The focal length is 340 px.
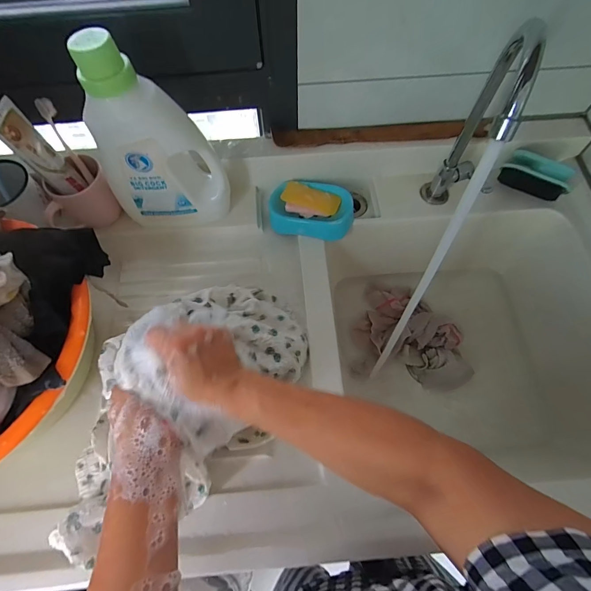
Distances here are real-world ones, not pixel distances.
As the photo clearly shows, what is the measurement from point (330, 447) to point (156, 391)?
17.8 cm

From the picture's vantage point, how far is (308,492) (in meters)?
0.430

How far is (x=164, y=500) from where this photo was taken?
1.012ft

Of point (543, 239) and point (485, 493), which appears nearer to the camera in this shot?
point (485, 493)

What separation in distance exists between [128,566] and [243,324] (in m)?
0.259

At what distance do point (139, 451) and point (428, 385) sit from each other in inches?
20.96

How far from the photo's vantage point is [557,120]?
0.607 metres

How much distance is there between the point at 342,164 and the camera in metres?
0.628

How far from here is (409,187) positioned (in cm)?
61.8

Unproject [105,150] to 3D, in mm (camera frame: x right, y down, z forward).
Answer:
(-250, -190, 442)

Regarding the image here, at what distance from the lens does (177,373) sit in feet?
1.096

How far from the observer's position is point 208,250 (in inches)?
23.10

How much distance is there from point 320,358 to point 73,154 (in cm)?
49.0

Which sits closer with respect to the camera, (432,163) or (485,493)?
(485,493)

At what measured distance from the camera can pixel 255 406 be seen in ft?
1.105

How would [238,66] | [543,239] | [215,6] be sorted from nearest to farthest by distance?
[215,6], [238,66], [543,239]

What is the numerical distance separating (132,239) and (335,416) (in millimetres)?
466

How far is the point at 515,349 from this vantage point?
26.75 inches

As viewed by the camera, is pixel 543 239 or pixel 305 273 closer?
pixel 305 273

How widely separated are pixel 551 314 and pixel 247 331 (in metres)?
0.549

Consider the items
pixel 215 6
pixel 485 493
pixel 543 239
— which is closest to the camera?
pixel 485 493

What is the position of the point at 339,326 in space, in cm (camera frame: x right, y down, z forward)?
(9.0, 6.5, 70.0)

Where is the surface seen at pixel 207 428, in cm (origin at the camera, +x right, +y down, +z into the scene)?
(-9.5, 14.4, 36.3)
